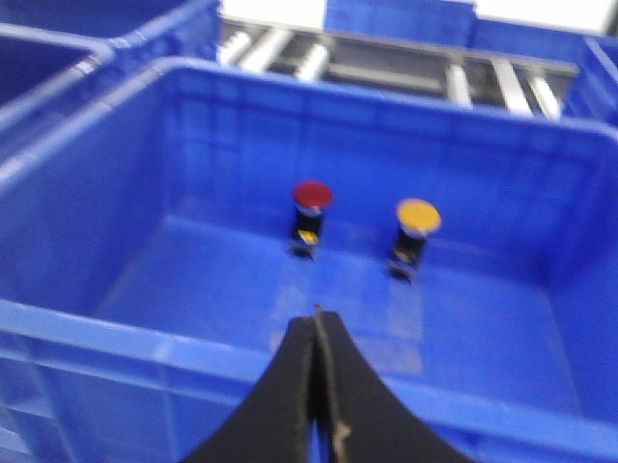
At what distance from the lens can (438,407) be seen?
0.582 ft

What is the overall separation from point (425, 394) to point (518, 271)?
0.31 m

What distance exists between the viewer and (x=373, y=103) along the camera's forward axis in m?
0.40

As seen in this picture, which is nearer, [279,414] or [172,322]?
[279,414]

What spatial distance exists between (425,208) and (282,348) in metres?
0.33

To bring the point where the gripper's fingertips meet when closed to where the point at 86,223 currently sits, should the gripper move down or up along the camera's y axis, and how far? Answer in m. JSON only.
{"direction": "up", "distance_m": 0.030}

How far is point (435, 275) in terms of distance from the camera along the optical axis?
43.9cm

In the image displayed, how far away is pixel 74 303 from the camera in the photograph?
0.34 m

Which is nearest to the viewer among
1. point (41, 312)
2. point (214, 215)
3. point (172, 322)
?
point (41, 312)

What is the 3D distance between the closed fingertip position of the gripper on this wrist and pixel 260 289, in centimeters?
29.5

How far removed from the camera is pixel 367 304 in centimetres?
40.3

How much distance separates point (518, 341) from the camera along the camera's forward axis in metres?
0.39

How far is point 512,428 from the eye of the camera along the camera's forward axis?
0.17m

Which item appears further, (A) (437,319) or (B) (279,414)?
(A) (437,319)

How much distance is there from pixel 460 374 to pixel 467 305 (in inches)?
2.98

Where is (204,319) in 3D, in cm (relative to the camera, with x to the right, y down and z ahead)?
(-8.6, 7.8, 37.6)

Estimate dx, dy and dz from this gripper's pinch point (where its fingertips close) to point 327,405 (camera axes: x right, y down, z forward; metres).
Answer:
(0.002, -0.001, -0.037)

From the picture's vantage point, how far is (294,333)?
0.333ft

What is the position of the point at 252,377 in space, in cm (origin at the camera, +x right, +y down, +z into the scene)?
(-2.3, 6.0, 18.1)

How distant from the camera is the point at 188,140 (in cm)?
45.7

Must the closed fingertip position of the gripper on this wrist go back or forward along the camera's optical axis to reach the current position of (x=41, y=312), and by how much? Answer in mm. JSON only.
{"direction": "forward", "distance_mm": 76}

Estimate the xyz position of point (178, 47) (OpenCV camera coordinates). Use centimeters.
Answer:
(-14.6, -18.8, 51.4)

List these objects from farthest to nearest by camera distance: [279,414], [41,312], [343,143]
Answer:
[343,143]
[41,312]
[279,414]

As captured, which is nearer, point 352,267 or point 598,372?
point 598,372

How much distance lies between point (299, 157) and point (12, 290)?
0.832 ft

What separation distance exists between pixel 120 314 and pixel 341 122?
241 millimetres
